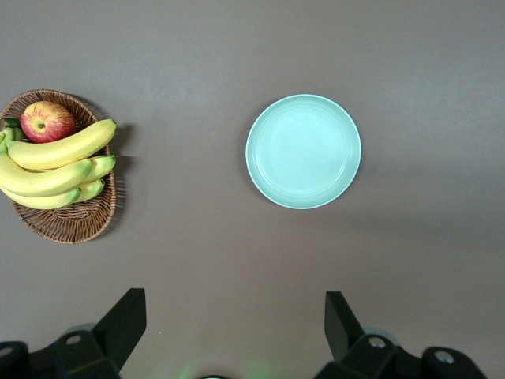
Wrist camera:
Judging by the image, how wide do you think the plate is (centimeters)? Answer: 20.0
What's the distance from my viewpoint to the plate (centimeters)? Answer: 54.6
